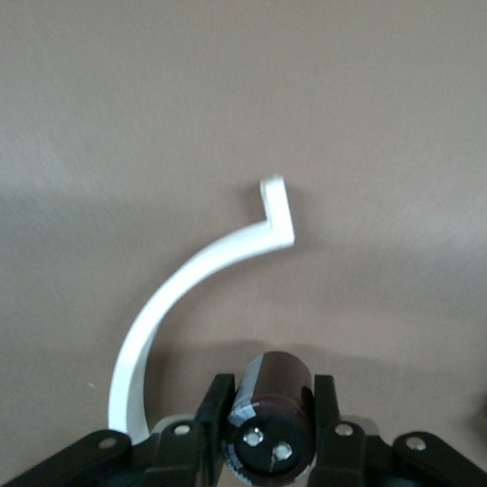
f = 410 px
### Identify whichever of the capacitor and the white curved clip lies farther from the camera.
The white curved clip, by depth.

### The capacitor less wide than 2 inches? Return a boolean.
true

